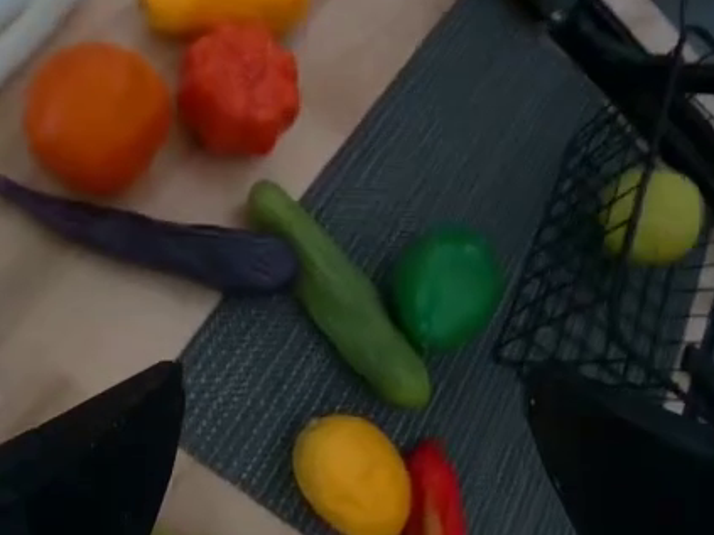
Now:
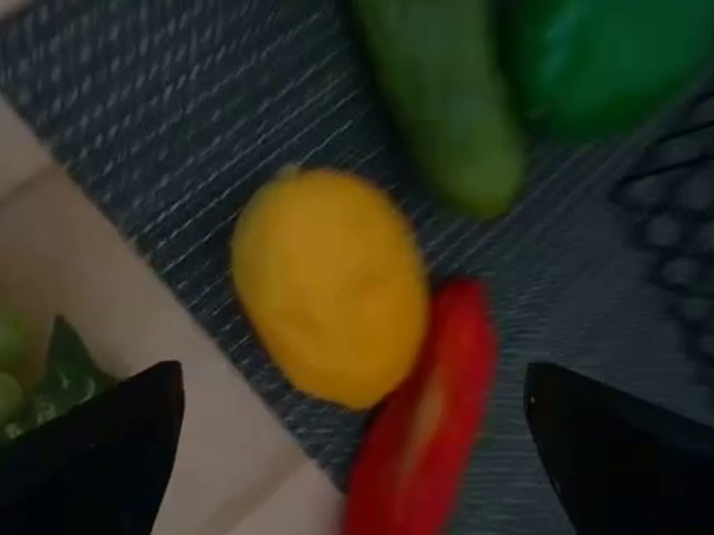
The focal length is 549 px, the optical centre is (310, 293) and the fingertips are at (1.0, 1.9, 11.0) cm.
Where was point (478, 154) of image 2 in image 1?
[401, 381]
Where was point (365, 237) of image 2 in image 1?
[362, 446]
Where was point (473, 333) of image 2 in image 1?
[440, 473]
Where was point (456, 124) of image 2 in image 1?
[385, 369]
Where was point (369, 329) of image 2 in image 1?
[381, 492]
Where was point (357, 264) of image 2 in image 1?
[363, 461]
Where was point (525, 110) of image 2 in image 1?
[418, 347]
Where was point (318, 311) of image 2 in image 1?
[352, 491]
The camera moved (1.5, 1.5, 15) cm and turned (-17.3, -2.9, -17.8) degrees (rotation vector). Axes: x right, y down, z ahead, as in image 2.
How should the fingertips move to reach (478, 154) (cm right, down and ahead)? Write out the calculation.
Match in image 1: (401, 381)
Lens distortion: small
With the camera's turn undone = (401, 381) rotated by (17.3, 2.9, 17.8) degrees = (423, 245)
Disparity in y = 245 − 154 = 91 px
Pixels from centre = 245 − 293 = -48 px
Depth = (focal length × move down − pixels from centre × move ahead) / disparity = (549 × 1.5 − (-48) × 15) / 91 = (823.5 − (-720)) / 91 = 1543.5 / 91 = 17.0 cm
Right of the camera = (x − centre x) × depth / focal length = (478 − 310) × 17.0 / 549 = 5.2 cm
Down from the camera = (y − centre y) × depth / focal length = (154 − 293) × 17.0 / 549 = -4.3 cm
From the fingertips = (right, down, depth) − fingertips = (5.2, -4.3, 17.0) − (1.0, 1.9, 11.0) = (4.2, -6.2, 6.0) cm
If I closed now, would that point be between the fingertips? no
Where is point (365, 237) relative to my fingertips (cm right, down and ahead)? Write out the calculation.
Match in image 1: (362, 446)
Lens distortion: small
With the camera's turn undone = (362, 446) rotated by (17.3, 2.9, 17.8) degrees = (365, 292)
Disparity in y = 292 − 237 = 55 px
Pixels from centre = 292 − 293 = -1 px
Depth = (focal length × move down − pixels from centre × move ahead) / disparity = (549 × 1.5 − (-1) × 15) / 55 = (823.5 − (-15)) / 55 = 838.5 / 55 = 15.2 cm
Right of the camera = (x − centre x) × depth / focal length = (365 − 310) × 15.2 / 549 = 1.5 cm
Down from the camera = (y − centre y) × depth / focal length = (237 − 293) × 15.2 / 549 = -1.6 cm
From the fingertips = (right, down, depth) − fingertips = (1.5, -1.6, 15.2) − (1.0, 1.9, 11.0) = (0.5, -3.5, 4.2) cm
If I closed now, would that point be between the fingertips? no
